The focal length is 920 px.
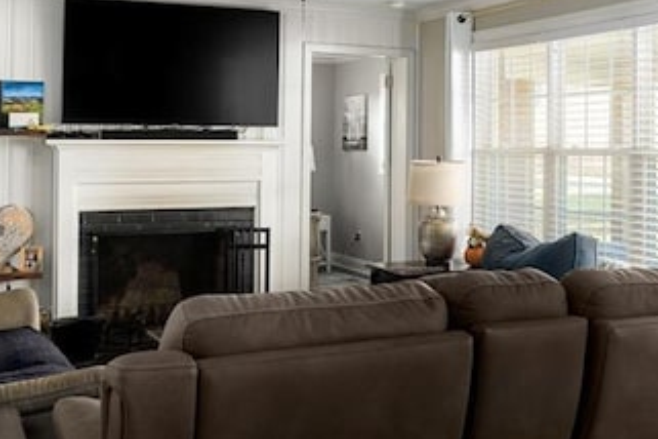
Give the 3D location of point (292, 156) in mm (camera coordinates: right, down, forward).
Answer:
(-263, -463, 6870)

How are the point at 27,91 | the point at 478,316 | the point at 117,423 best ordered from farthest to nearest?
the point at 27,91
the point at 478,316
the point at 117,423

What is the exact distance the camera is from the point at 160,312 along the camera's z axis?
22.0 feet

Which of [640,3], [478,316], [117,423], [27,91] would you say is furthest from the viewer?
[27,91]

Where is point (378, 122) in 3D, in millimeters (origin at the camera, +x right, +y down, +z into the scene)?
(477, -938, 8876)

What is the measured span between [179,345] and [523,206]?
4246 mm

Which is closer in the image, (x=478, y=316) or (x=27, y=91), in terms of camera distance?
(x=478, y=316)

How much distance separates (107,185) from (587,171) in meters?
3.14

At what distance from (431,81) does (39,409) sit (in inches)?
190

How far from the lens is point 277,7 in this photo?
6.74 meters

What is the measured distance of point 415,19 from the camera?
282 inches

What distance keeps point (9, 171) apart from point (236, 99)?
154 centimetres

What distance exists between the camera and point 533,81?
5.94 metres

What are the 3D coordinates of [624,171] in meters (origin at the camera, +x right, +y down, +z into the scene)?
(1.68, -0.27, 5.11)

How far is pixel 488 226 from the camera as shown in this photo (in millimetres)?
6482

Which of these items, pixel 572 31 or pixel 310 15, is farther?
pixel 310 15

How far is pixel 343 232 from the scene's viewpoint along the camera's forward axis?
9672mm

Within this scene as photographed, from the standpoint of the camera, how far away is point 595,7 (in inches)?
206

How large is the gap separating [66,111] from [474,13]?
2.84 m

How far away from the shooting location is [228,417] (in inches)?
82.0

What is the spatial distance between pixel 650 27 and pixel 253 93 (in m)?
2.91

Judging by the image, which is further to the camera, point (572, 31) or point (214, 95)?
point (214, 95)

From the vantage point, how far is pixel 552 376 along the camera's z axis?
2.37 m
